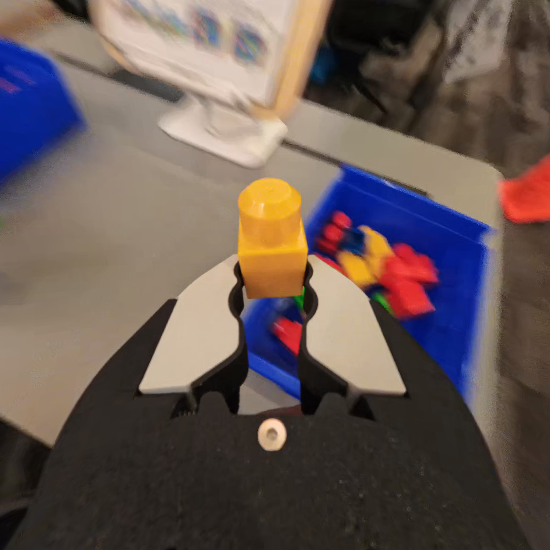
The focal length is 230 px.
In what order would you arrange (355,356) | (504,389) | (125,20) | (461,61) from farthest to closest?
(461,61), (504,389), (125,20), (355,356)

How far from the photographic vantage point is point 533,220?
1.428 metres

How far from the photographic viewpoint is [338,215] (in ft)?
1.203

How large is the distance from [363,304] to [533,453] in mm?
1454

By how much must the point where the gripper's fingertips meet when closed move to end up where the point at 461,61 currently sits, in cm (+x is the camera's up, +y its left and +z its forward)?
(146.2, -128.3, 144.5)

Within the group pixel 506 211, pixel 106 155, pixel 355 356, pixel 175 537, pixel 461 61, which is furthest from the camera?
pixel 461 61

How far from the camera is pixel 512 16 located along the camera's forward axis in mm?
2916

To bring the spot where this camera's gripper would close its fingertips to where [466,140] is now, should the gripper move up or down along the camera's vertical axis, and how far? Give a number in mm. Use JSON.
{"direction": "up", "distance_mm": 994}

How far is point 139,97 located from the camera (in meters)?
0.524

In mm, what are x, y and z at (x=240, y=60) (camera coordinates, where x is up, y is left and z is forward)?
(294, 48, 316)

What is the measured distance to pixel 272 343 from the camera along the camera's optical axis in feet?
1.024

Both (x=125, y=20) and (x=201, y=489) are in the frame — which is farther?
(x=125, y=20)

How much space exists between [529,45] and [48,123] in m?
4.499

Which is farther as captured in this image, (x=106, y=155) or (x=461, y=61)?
(x=461, y=61)

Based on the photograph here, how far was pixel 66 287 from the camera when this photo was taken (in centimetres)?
32.2

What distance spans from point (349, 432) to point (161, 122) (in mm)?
627

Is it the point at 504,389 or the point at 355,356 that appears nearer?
the point at 355,356

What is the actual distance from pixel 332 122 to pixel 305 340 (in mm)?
612

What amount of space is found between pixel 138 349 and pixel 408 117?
94.54 inches

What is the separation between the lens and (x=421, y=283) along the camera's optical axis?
0.312m

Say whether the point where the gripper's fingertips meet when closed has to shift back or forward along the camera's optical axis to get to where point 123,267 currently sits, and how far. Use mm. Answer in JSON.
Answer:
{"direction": "forward", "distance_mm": 199}

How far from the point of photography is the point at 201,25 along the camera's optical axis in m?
0.311

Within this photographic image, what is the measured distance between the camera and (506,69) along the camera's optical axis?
2.277m

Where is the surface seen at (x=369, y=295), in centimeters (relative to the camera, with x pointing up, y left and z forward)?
(-3.0, -14.0, 34.3)

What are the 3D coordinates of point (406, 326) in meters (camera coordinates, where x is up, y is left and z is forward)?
(-0.074, -0.189, 0.331)

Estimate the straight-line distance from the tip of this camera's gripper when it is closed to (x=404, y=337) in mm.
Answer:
85

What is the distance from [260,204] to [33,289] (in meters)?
0.402
